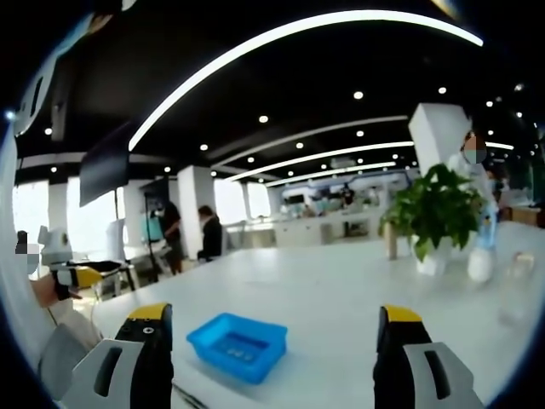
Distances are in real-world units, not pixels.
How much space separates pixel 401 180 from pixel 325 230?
3.351 meters

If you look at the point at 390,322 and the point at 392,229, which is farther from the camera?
the point at 392,229

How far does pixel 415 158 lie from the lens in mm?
3887

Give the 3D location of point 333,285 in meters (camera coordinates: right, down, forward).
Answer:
(0.195, 0.222, 0.548)

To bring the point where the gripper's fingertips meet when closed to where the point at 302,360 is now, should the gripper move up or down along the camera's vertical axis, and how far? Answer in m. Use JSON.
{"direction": "down", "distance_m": 0.194}

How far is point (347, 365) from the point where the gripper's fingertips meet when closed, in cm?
23.4

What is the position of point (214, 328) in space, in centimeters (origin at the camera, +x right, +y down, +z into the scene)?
(-13.1, 24.1, 32.5)

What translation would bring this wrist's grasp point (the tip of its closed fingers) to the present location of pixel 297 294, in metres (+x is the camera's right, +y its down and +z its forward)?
(0.068, 0.178, 0.404)

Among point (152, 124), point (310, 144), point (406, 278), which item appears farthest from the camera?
point (310, 144)

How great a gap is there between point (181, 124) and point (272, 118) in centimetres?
151.9

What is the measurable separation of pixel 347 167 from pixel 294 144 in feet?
5.249

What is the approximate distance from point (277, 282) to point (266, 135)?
10.355ft

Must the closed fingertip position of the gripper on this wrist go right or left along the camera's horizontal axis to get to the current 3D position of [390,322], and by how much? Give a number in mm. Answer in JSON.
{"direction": "right", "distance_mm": 58}

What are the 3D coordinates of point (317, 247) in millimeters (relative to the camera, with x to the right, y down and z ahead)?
(271, 189, 1118)

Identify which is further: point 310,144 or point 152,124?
point 310,144

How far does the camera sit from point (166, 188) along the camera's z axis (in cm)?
168.5

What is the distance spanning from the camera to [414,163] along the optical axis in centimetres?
394.1

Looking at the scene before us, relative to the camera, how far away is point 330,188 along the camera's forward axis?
439.4 centimetres

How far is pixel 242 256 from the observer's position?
3.727 ft

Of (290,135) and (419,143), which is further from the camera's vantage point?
(290,135)

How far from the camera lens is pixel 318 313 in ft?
1.319

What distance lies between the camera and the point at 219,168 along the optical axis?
4.153m

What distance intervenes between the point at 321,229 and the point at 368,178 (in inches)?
116.12

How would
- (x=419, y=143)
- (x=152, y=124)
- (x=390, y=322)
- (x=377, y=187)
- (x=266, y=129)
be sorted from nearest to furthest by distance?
(x=390, y=322) < (x=152, y=124) < (x=419, y=143) < (x=266, y=129) < (x=377, y=187)

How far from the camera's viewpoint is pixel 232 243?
1.924 meters

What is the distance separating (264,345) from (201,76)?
203.3 cm

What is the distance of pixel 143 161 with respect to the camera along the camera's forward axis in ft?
9.361
